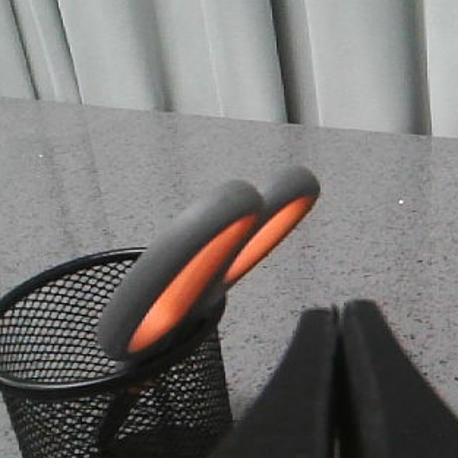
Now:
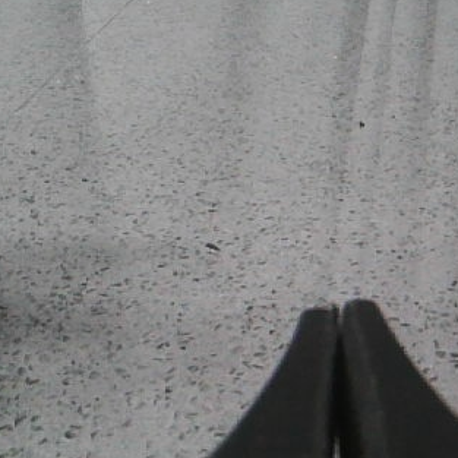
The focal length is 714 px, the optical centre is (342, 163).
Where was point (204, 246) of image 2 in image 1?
out of view
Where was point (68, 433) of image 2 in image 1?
out of view
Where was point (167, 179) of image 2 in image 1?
out of view
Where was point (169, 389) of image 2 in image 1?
out of view
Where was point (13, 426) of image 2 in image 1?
out of view
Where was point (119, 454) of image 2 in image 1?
out of view
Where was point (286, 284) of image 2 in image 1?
out of view
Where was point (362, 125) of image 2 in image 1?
out of view
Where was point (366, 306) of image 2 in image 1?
on the gripper
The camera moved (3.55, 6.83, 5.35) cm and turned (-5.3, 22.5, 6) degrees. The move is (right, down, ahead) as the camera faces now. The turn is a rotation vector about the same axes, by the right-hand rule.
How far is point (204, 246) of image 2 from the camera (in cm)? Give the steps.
Same point in image 1: out of view, so can't triangulate
Estimated depth ≈ 27.1 cm
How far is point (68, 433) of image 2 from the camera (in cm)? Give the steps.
Same point in image 1: out of view, so can't triangulate
Estimated depth ≈ 19.5 cm
